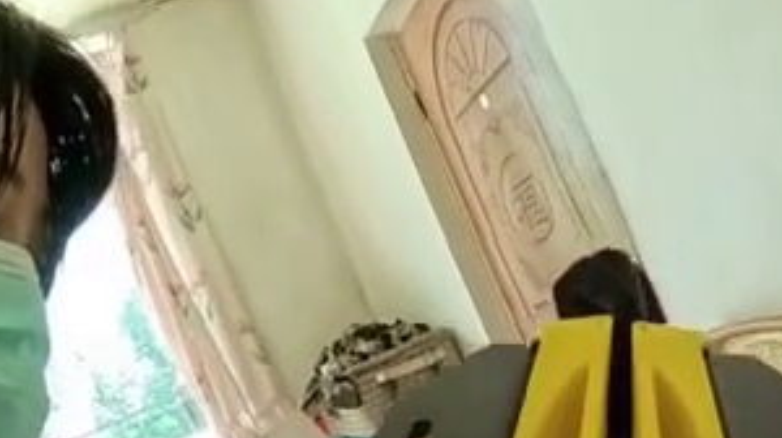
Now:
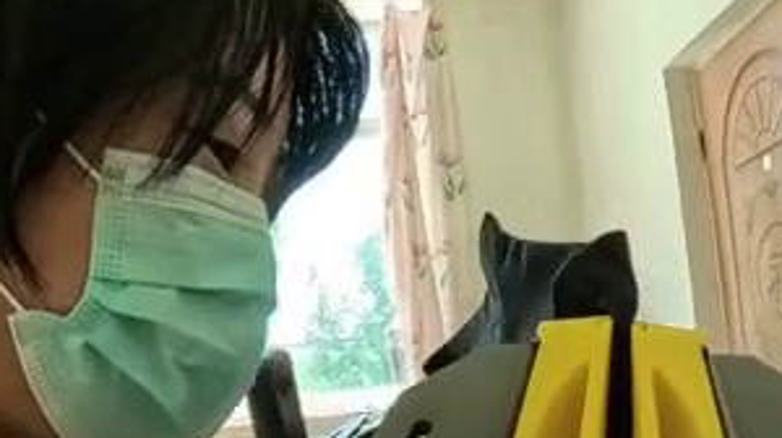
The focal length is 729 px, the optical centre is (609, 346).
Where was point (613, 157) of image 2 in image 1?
[338, 139]
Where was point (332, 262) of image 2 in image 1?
[97, 341]
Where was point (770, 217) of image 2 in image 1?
[501, 153]
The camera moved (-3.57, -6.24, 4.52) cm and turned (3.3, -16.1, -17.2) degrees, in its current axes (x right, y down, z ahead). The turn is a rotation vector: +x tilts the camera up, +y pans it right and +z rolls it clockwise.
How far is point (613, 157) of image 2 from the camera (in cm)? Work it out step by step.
Match in image 1: (338, 139)
Lens distortion: too large to triangulate
Estimated depth: about 308.5 cm
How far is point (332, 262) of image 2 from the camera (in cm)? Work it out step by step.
Match in image 1: (97, 341)
Lens distortion: too large to triangulate
Estimated depth: about 310.8 cm
